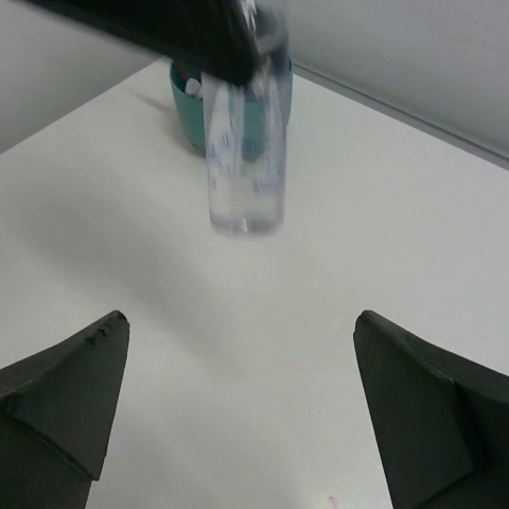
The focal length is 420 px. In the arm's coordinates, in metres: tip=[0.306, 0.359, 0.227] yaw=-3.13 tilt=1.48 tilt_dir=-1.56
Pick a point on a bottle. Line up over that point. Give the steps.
Bottle: at (244, 159)
Going straight down, the gripper lands at: (260, 459)
Offset right in the picture ≈ 0.004 m
Offset up in the picture ≈ 0.052 m
Picture right, in the arm's axes = (cos(yaw), sin(yaw)) = (cos(-3.13), sin(-3.13)) = (-1.000, -0.012)
Picture up, in the arm's axes = (-sin(yaw), cos(yaw)) = (0.012, -1.000)
Move = offset right * picture right + offset up * picture up = 0.004 * (-1.000, -0.012) + 0.052 * (0.012, -1.000) = (-0.003, -0.052) m
Goal = tip + move = (0.306, 0.359) + (-0.003, -0.052) = (0.303, 0.307) m
Length of the move = sqrt((-0.003)^2 + (-0.052)^2) = 0.052 m
Lined up to begin with (within 0.02 m)? 0.052 >= 0.02, so no
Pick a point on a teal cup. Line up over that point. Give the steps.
Teal cup: at (187, 106)
Going straight down, the gripper lands at: (260, 459)
Offset right in the picture ≈ -0.072 m
Offset up in the picture ≈ 0.359 m
Picture right, in the arm's axes = (cos(yaw), sin(yaw)) = (cos(-3.13), sin(-3.13)) = (-1.000, -0.012)
Picture up, in the arm's axes = (-sin(yaw), cos(yaw)) = (0.012, -1.000)
Move = offset right * picture right + offset up * picture up = -0.072 * (-1.000, -0.012) + 0.359 * (0.012, -1.000) = (0.076, -0.358) m
Goal = tip + move = (0.306, 0.359) + (0.076, -0.358) = (0.382, 0.001) m
Length of the move = sqrt(0.076^2 + (-0.358)^2) = 0.366 m
Lined up to begin with (within 0.02 m)? 0.366 >= 0.02, so no
